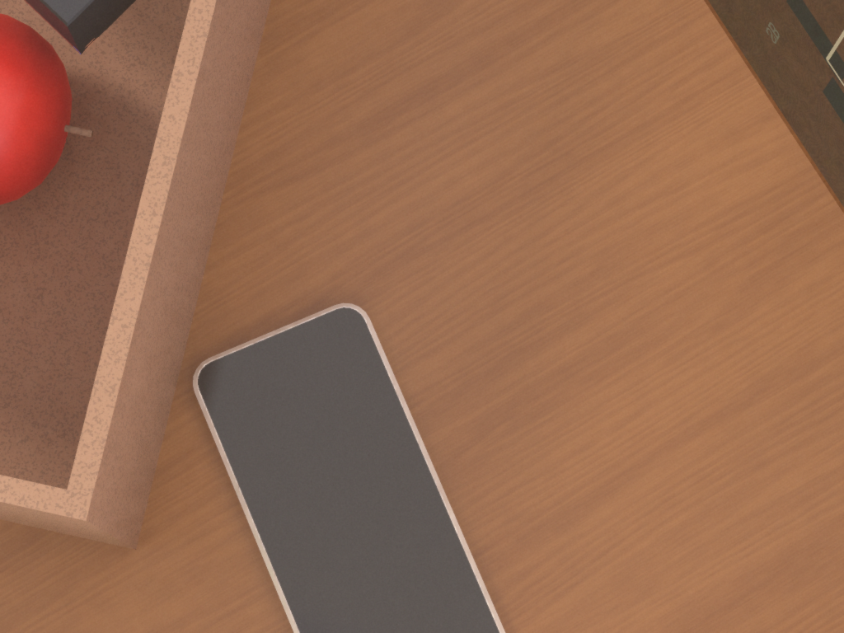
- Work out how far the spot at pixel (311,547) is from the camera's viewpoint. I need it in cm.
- 76.4 centimetres
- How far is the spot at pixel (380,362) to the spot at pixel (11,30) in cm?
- 18.0 centimetres
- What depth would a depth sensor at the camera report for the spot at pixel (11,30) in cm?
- 74.4 centimetres
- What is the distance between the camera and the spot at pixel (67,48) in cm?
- 80.4 centimetres
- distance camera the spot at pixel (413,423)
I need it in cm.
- 77.3 centimetres
